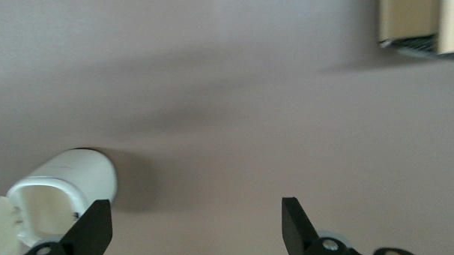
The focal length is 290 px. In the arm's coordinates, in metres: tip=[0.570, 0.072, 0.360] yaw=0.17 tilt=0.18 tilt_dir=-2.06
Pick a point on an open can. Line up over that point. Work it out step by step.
Open can: at (49, 200)
Where the gripper would land: (235, 70)
Offset right in the image ≈ -0.295 m
Offset up in the image ≈ -0.186 m
Image right, in the arm's axes = (cos(yaw), sin(yaw)) = (cos(0.17), sin(0.17)) = (0.986, 0.169)
Image up, in the arm's axes = (-sin(yaw), cos(yaw)) = (-0.169, 0.986)
Move = offset right × image right + offset up × image up = -0.295 × (0.986, 0.169) + (-0.186) × (-0.169, 0.986) = (-0.259, -0.233) m
Goal = tip + move = (0.570, 0.072) + (-0.259, -0.233) = (0.311, -0.161) m
Length of the move = √((-0.259)² + (-0.233)²) = 0.348 m
Lined up already (within 0.02 m)? 0.348 ≥ 0.02, so no
